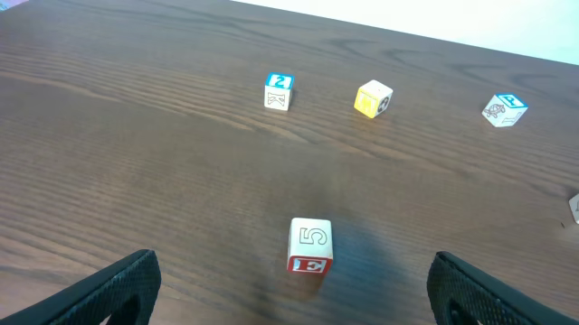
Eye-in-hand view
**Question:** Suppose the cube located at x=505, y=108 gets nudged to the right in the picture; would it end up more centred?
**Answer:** No

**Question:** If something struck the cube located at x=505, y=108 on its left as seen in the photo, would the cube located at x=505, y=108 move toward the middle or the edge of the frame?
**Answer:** The edge

